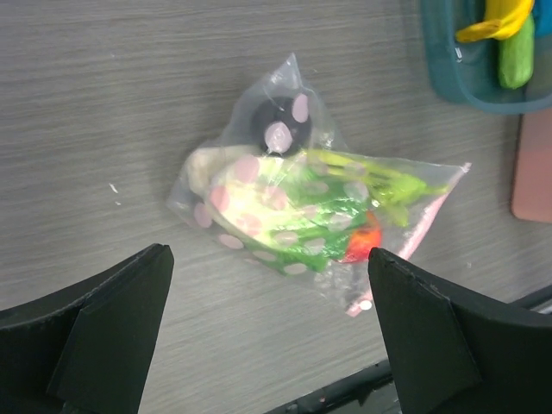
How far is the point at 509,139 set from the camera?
582 millimetres

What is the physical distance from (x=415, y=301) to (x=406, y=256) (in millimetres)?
367

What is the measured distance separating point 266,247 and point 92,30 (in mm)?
300

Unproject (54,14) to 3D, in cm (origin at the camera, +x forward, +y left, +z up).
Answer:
(35.0, 23.2, 20.3)

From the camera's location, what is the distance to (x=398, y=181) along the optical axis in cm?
39.4

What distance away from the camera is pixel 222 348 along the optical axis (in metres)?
0.430

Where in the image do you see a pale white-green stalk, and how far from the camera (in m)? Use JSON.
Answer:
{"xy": [260, 194], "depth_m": 0.314}

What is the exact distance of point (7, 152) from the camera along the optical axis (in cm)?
34.2

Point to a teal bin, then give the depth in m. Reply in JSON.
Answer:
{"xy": [440, 78], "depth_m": 0.485}

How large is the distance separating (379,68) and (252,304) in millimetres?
374

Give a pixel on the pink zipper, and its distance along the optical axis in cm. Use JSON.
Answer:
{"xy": [422, 228], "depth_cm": 42.8}

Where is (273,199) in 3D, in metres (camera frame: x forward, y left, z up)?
(0.318, 0.003, 0.009)

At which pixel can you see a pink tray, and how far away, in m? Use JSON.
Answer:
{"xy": [535, 163], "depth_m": 0.552}

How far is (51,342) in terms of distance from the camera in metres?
0.068

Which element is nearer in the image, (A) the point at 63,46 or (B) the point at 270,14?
(A) the point at 63,46

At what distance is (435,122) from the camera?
525 mm

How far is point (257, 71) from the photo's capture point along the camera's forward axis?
0.425 m

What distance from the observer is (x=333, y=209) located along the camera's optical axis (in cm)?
33.7

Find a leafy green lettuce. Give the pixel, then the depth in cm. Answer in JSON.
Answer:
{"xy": [319, 219], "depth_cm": 33.9}

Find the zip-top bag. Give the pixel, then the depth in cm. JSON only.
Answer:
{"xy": [303, 207], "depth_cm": 32.9}

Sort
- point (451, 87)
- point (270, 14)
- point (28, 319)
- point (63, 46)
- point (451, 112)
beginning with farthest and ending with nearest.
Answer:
point (451, 112) > point (451, 87) > point (270, 14) > point (63, 46) > point (28, 319)

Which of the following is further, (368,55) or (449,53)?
(368,55)

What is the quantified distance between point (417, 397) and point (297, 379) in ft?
1.354
